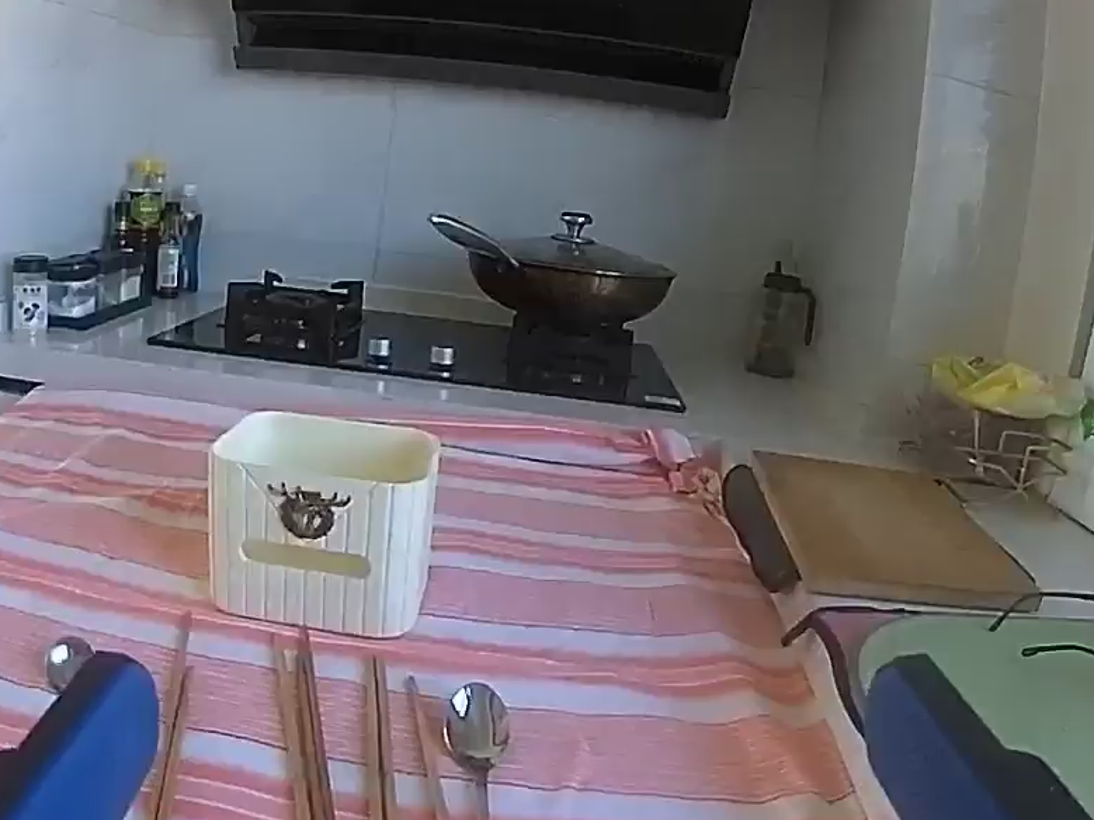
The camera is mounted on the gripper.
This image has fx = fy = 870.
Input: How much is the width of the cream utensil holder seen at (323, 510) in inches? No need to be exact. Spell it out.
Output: Six inches
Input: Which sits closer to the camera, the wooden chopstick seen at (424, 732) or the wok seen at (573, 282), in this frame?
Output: The wooden chopstick
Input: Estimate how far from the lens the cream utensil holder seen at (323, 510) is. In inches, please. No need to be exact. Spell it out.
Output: Twenty-three inches
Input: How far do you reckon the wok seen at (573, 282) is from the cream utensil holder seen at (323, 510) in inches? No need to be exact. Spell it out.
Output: Twenty-seven inches
